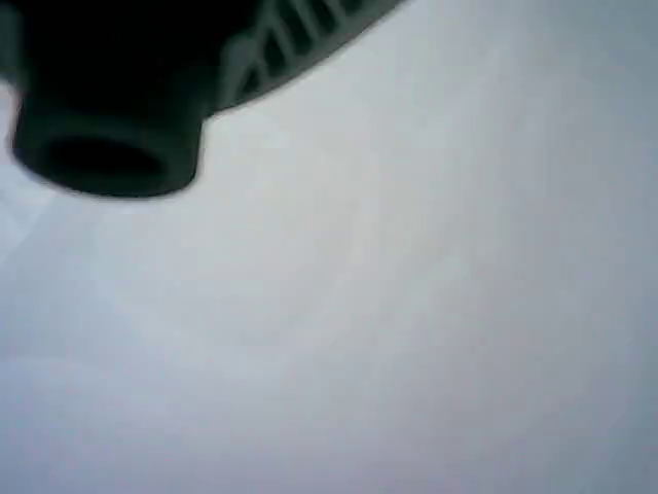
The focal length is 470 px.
Relative to the camera, point (614, 377) sits at a depth of 27 cm.
The straight-line distance between point (381, 126) and point (335, 422) is 17 cm.
From the lens, point (381, 126) is about 25 cm away.
Relative to the camera, point (573, 151) sits at a depth of 26 cm.
Point (32, 378) lies at roughly 25 cm from the camera.
Point (335, 422) sits 26 cm from the camera.
